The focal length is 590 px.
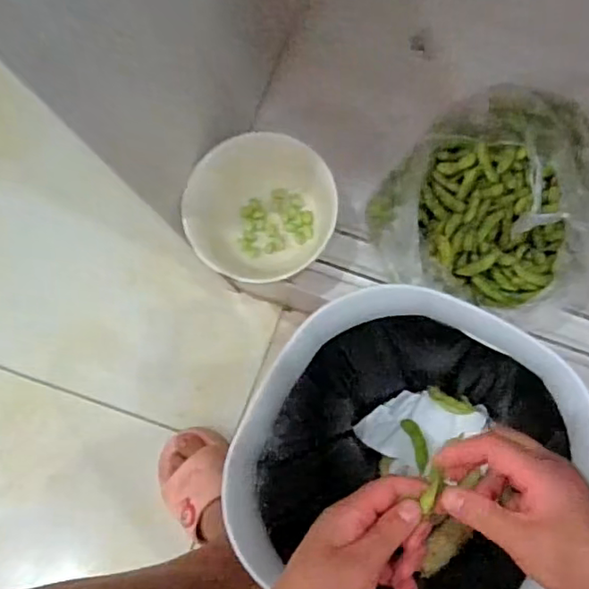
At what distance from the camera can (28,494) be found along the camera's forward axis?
813 mm

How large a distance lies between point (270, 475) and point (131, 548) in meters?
0.389

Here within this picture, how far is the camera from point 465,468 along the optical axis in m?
0.331

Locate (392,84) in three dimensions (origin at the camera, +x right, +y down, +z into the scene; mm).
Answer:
(122, -234, 741)

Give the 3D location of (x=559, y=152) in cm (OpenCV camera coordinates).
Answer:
(26.4, -14.0, 58.3)

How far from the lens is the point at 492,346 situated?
455 mm

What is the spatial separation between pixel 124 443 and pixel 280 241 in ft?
1.191

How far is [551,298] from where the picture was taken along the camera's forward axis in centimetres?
57.5

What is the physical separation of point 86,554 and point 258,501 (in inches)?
16.59

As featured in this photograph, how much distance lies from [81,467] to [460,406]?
51.9 cm

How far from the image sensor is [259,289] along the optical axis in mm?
809

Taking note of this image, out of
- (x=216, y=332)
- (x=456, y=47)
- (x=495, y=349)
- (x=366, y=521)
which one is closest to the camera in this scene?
(x=366, y=521)

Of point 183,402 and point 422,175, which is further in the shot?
point 183,402

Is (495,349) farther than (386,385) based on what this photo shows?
No

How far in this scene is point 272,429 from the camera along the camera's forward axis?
0.483 metres

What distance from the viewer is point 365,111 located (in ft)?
2.420

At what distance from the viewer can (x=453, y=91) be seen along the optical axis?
722 millimetres

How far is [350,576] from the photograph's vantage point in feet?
1.022

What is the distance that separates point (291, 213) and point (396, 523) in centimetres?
42.5

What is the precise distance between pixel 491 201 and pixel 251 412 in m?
0.334

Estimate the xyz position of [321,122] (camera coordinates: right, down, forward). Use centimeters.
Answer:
(4.0, -18.7, 73.7)

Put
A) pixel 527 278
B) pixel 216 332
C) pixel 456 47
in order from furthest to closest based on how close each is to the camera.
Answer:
pixel 216 332 → pixel 456 47 → pixel 527 278

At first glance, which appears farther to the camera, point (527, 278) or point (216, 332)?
point (216, 332)
